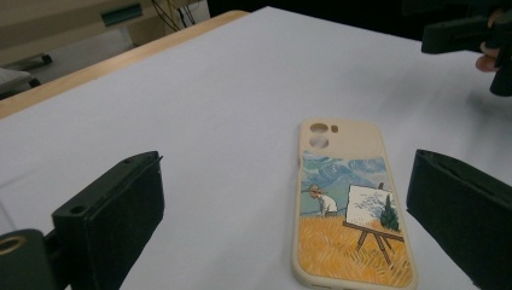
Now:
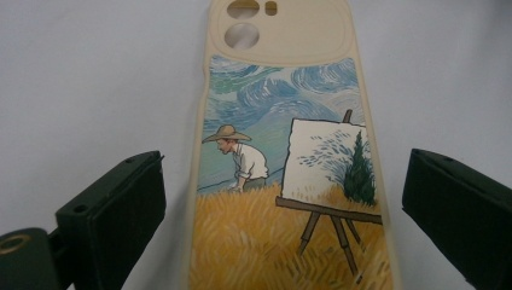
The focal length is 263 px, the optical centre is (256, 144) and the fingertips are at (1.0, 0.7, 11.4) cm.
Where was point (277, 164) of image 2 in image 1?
[342, 205]
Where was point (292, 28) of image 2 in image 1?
[347, 139]
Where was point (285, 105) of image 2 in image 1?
[345, 178]
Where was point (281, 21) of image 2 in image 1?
[341, 136]
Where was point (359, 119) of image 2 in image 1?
[387, 187]
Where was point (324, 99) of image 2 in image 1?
[367, 176]
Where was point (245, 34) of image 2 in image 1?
[320, 141]
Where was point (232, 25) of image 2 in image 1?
[313, 136]
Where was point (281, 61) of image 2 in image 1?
[342, 155]
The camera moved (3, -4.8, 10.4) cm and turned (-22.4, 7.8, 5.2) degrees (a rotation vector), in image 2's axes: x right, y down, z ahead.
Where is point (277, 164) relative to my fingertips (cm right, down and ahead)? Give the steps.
Same point in image 1: (342, 205)
Lens distortion: small
Corrected for the turn = (342, 205) rotated by (22.4, -7.8, -5.2) degrees = (303, 94)
Parallax in y = 94 − 164 = -70 px
Pixels from centre = 94 − 144 = -50 px
Depth = (focal length × move down − pixels from centre × move ahead) / parallax = (263 × (-4.8) − (-50) × 10.4) / (-70) = (-1262.4 − (-520)) / (-70) = -742.4 / (-70) = 10.6 cm
Right of the camera = (x − centre x) × depth / focal length = (277 − 256) × 10.6 / 263 = 0.8 cm
Down from the camera = (y − centre y) × depth / focal length = (164 − 144) × 10.6 / 263 = 0.8 cm
From the fingertips = (right, down, depth) − fingertips = (0.8, 0.8, 10.6) − (1.0, 0.7, 11.4) = (-0.2, 0.1, -0.8) cm
Between the fingers? yes
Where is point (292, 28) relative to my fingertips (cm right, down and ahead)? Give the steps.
Same point in image 1: (347, 139)
Lens distortion: small
Corrected for the turn = (347, 139) rotated by (22.4, -7.8, -5.2) degrees = (309, 25)
Parallax in x = 309 − 292 = 17 px
Pixels from centre = 309 − 256 = 53 px
Depth = (focal length × move right − pixels from centre × move ahead) / parallax = (263 × 3 − 53 × 10.4) / 17 = (789 − 551.2) / 17 = 237.8 / 17 = 14.0 cm
Right of the camera = (x − centre x) × depth / focal length = (292 − 256) × 14.0 / 263 = 1.9 cm
Down from the camera = (y − centre y) × depth / focal length = (28 − 144) × 14.0 / 263 = -6.2 cm
From the fingertips = (right, down, depth) − fingertips = (1.9, -6.2, 14.0) − (1.0, 0.7, 11.4) = (0.9, -6.9, 2.6) cm
Between the fingers? no
